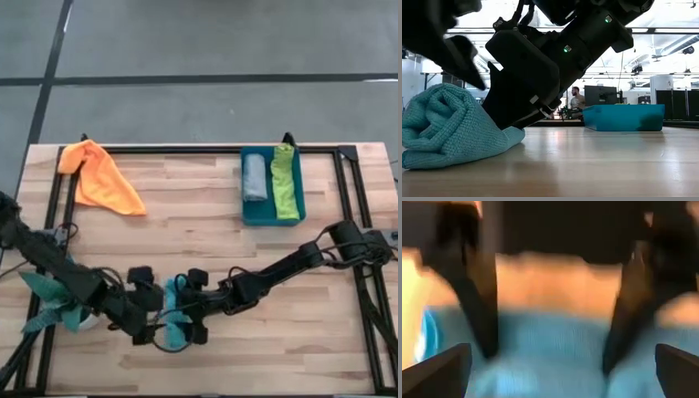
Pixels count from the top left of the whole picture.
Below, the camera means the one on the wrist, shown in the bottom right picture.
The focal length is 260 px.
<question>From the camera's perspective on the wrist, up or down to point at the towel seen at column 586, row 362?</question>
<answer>down</answer>
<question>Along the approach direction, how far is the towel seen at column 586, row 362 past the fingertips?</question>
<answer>6.2cm</answer>
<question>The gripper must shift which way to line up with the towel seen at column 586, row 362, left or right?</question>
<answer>right</answer>
